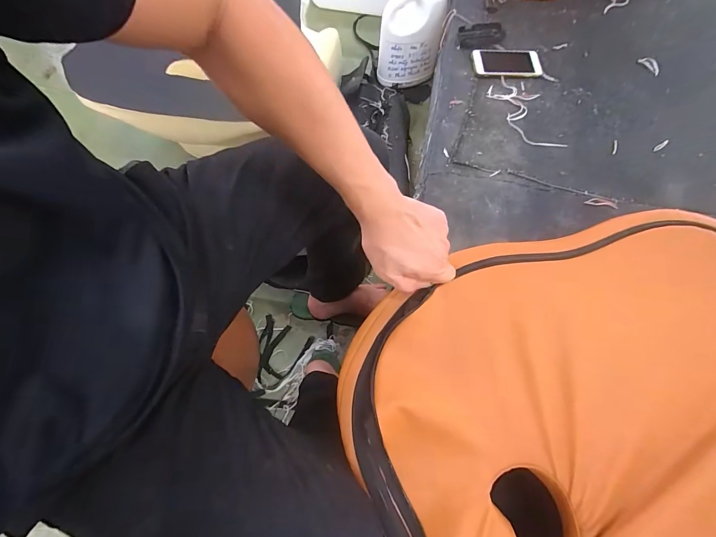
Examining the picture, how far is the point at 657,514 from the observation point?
0.349m

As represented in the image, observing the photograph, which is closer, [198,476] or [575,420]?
[198,476]

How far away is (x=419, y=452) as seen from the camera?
1.218 ft

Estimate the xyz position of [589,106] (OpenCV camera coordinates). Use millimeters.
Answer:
(514, -359, 747)

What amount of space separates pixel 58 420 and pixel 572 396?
1.560 feet

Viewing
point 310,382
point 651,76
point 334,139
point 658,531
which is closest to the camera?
point 334,139

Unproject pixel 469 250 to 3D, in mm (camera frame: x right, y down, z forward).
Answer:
(148, -24, 445)

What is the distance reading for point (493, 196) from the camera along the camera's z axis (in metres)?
0.676

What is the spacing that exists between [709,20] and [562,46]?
1.296 feet

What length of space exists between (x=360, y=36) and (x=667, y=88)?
956mm

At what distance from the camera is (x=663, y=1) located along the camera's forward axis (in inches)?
33.79

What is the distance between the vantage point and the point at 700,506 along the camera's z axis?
0.348m

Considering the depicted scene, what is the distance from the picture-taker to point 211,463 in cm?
34.1

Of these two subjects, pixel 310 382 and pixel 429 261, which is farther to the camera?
pixel 310 382

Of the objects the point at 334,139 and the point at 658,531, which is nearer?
the point at 334,139

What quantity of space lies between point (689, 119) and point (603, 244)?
590mm

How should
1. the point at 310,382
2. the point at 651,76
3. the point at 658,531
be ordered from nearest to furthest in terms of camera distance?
the point at 658,531 → the point at 310,382 → the point at 651,76

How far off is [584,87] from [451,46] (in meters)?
0.324

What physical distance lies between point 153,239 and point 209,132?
592mm

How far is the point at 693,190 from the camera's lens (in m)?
0.675

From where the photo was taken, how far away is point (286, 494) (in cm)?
33.8

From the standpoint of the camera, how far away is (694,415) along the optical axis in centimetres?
37.1

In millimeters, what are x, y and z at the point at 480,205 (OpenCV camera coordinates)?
(243, -124, 666)
